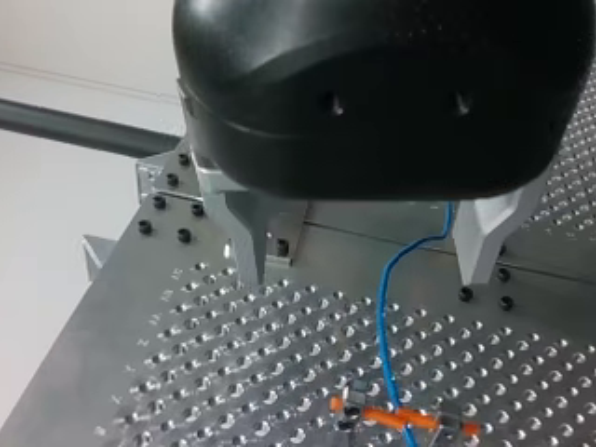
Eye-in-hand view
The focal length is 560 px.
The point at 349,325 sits thirty-eight centimetres from the camera.
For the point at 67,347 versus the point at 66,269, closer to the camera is the point at 67,347.
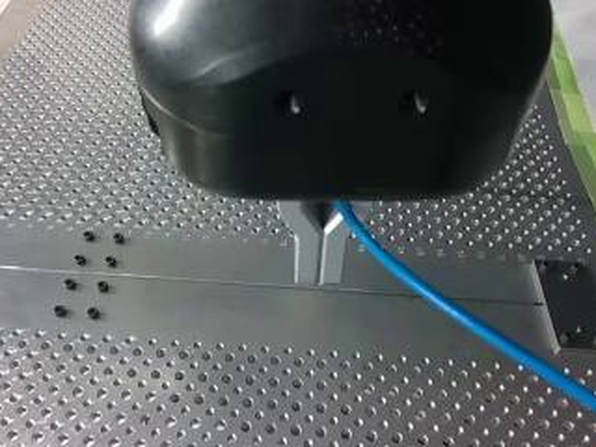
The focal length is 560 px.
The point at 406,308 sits fifty-three centimetres from the camera.
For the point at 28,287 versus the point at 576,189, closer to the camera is the point at 28,287.
